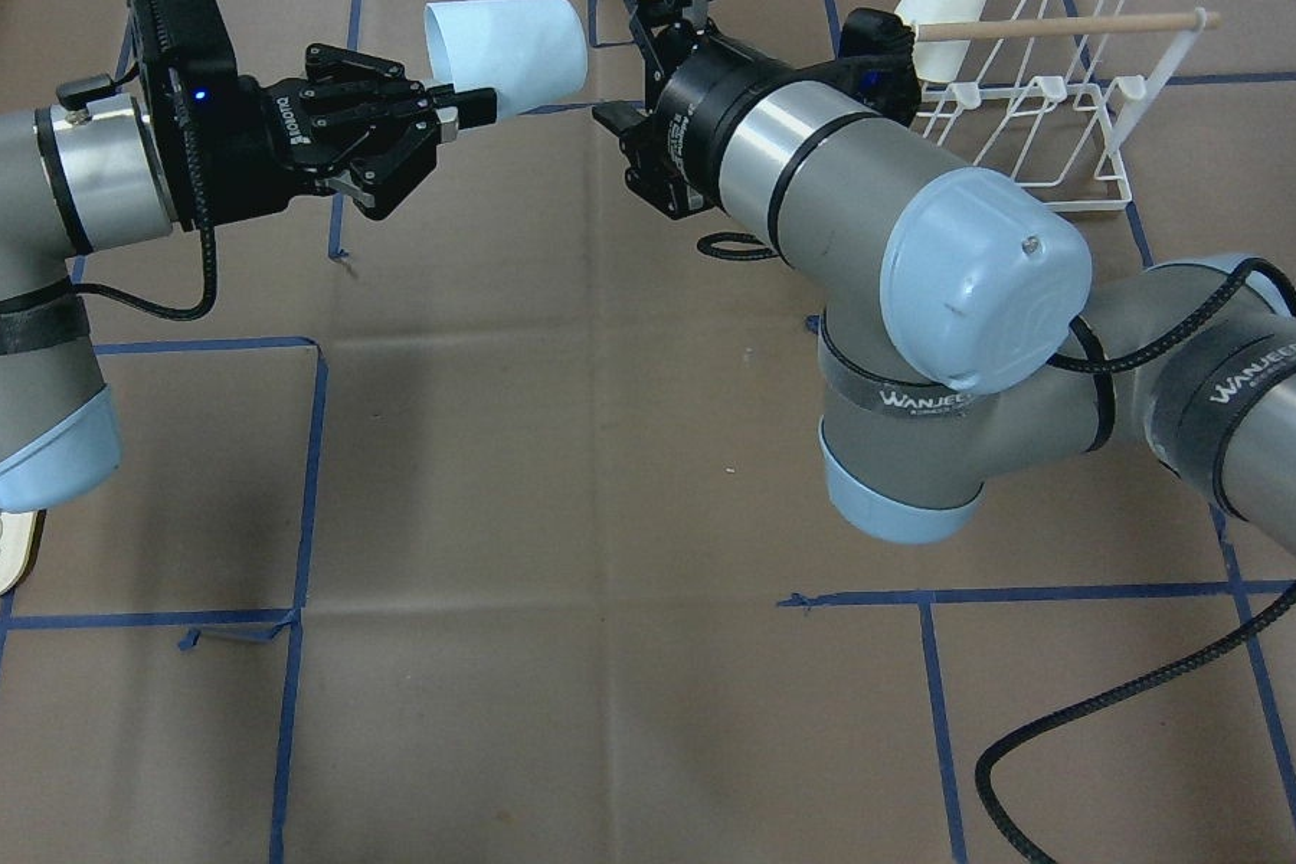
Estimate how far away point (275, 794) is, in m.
0.743
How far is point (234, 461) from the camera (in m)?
0.860
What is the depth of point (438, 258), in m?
0.925
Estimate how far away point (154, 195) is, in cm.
49.8
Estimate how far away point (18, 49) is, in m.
1.056
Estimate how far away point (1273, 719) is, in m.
0.729
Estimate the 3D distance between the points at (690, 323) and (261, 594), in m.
0.421
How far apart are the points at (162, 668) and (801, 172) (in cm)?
64.1
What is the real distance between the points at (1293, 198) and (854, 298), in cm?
74.4
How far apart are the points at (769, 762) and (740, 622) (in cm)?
10.0
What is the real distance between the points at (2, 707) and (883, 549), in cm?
69.8
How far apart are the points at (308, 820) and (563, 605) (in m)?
0.240
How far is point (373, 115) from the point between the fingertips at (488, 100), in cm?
7.5
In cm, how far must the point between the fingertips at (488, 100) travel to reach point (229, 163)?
15.5
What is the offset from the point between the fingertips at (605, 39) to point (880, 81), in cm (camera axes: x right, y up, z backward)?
13.3, -5.2, 10.2
